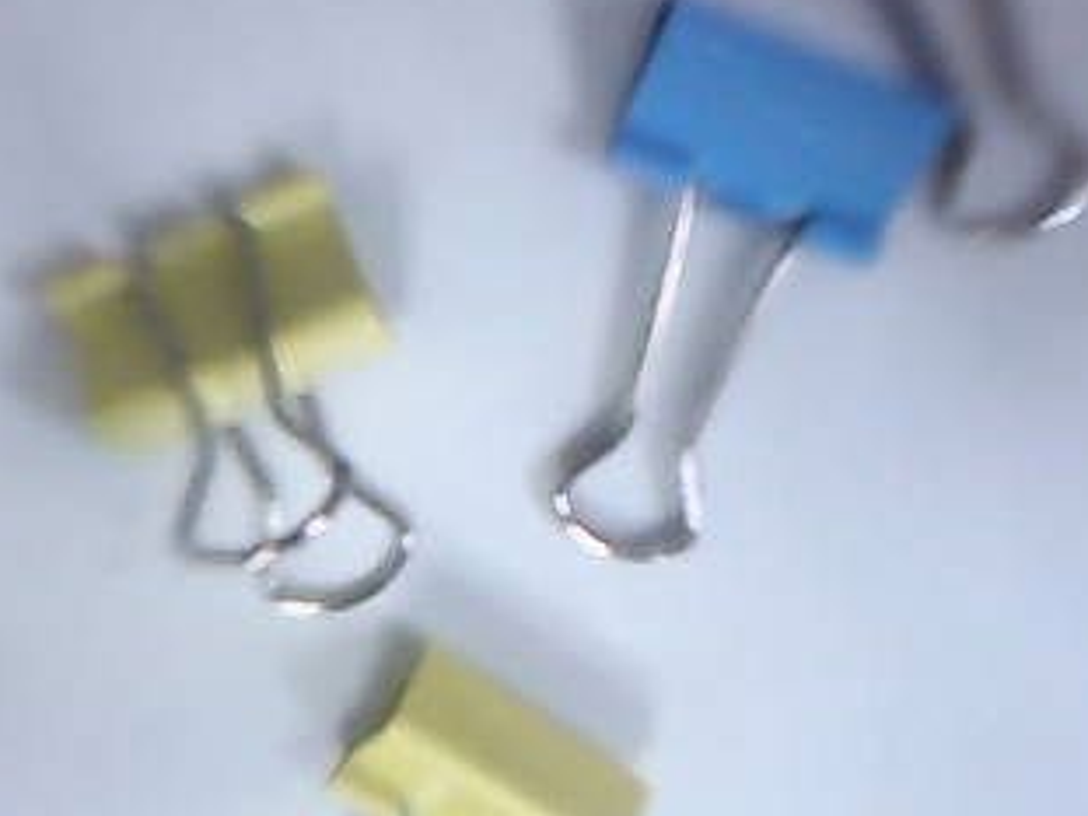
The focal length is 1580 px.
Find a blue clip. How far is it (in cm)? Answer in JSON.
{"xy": [792, 134], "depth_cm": 13.2}
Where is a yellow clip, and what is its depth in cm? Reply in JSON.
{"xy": [526, 814], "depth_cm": 14.8}
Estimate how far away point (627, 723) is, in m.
0.152
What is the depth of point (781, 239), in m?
0.140
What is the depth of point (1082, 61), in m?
0.141
